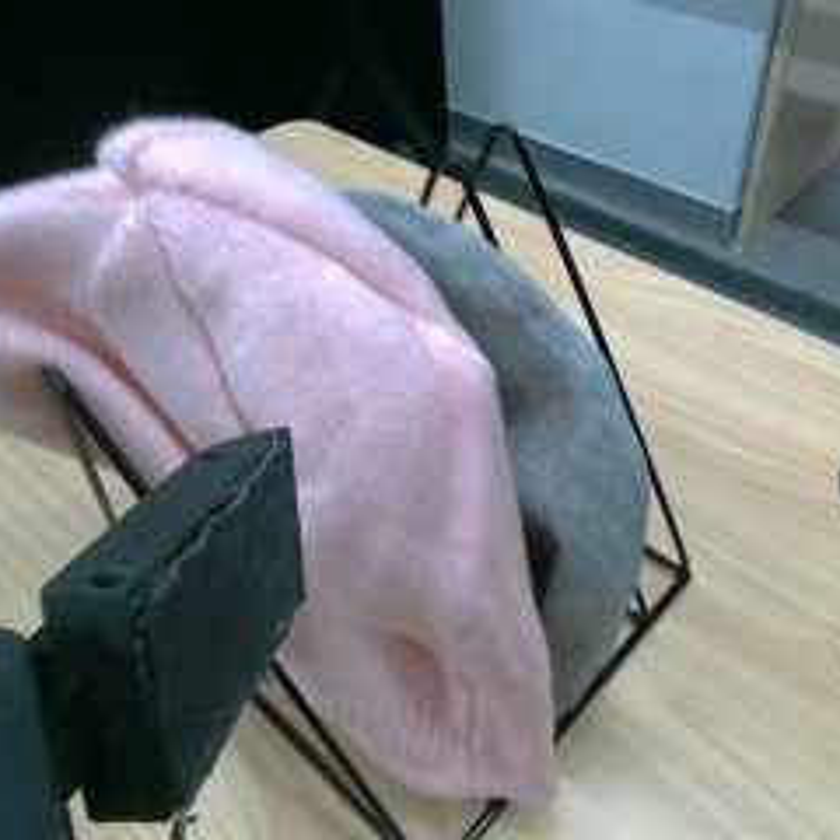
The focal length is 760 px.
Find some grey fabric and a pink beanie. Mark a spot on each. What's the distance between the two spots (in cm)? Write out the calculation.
Grey fabric: pixel (572, 435), depth ≈ 20.7 cm
Pink beanie: pixel (180, 271), depth ≈ 15.0 cm
Difference across the image ≈ 8.8 cm
Depth difference = 20.7 - 15.0 = 5.7 cm
Distance = sqrt(difference across the image^2 + depth difference^2) = sqrt(8.8^2 + 5.7^2) = 10.5 cm
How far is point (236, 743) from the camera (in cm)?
28.5
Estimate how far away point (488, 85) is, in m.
1.70
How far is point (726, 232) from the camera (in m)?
1.51
